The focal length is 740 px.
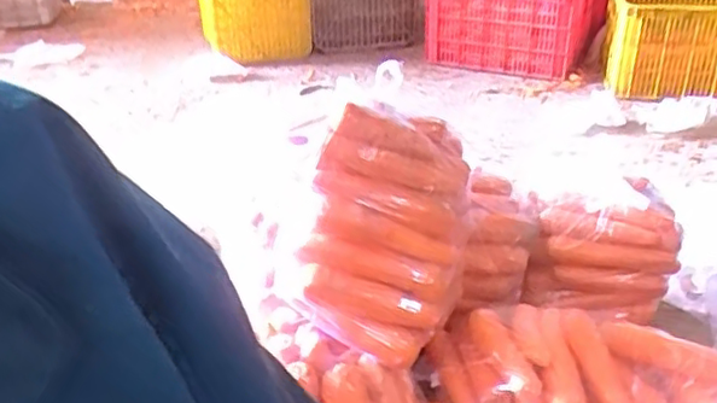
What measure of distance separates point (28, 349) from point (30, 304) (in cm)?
1.1

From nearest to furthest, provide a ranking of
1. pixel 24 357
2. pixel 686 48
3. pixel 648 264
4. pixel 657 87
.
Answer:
pixel 24 357
pixel 648 264
pixel 686 48
pixel 657 87

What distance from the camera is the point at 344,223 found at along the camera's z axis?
39.84 inches

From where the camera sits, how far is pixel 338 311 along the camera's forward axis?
3.405 feet

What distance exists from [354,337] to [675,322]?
2.320 ft

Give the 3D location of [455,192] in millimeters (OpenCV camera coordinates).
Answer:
(138, -13, 1051)

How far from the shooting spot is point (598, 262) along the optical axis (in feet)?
3.977

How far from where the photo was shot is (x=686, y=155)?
6.882 ft

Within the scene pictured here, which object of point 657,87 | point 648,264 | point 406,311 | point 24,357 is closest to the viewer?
point 24,357

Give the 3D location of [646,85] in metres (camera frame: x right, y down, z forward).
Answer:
(1.068, -0.432, 2.740)

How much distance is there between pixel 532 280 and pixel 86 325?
114.9 centimetres

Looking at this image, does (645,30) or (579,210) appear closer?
(579,210)

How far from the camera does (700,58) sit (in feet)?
7.905

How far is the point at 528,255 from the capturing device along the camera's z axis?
1.233 m

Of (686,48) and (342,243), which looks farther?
(686,48)

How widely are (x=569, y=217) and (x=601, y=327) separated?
0.739ft

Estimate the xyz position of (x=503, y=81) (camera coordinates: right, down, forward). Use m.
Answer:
(0.552, -0.456, 2.802)

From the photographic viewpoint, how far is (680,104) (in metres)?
2.412

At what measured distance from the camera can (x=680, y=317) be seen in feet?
4.582

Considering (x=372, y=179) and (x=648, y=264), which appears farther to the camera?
(x=648, y=264)

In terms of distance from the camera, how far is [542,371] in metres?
0.985

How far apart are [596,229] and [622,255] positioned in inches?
2.22

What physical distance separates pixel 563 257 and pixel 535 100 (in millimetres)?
1475
